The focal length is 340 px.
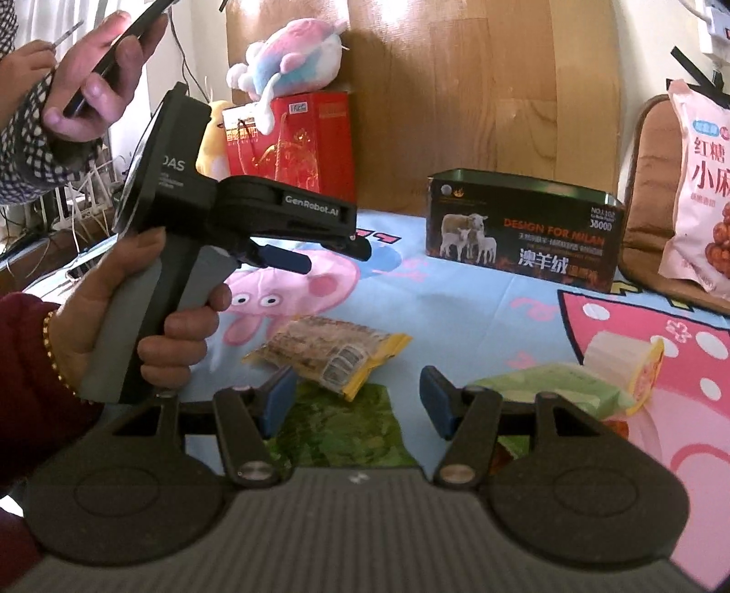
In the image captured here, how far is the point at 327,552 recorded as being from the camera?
1.51 inches

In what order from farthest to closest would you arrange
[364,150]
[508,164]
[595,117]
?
[364,150]
[508,164]
[595,117]

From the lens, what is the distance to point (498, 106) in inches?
15.07

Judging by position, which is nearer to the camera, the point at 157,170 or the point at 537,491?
the point at 537,491

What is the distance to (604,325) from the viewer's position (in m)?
0.217

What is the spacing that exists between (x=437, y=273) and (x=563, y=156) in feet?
0.871

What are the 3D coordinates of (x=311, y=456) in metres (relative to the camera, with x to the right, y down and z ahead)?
(-0.022, 0.076, 0.146)

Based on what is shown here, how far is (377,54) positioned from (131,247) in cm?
47.9

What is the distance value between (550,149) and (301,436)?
45.0cm

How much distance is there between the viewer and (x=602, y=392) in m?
0.120

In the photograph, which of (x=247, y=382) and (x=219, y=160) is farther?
(x=219, y=160)

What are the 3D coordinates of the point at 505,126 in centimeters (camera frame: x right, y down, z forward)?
(20.3, -23.2, 39.3)

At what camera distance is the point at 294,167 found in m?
0.490

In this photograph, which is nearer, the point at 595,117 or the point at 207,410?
the point at 207,410

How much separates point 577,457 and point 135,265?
0.658 ft

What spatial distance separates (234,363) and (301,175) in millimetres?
357

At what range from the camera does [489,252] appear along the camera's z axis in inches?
12.43

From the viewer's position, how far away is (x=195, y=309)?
0.621 ft

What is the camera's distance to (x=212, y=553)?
0.035 metres

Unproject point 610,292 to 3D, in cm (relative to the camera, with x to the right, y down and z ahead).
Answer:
(24.4, -0.3, 26.2)

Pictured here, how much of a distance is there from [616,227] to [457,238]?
16.1 cm

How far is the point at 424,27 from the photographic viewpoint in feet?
1.223

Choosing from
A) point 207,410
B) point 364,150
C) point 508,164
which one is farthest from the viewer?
point 364,150
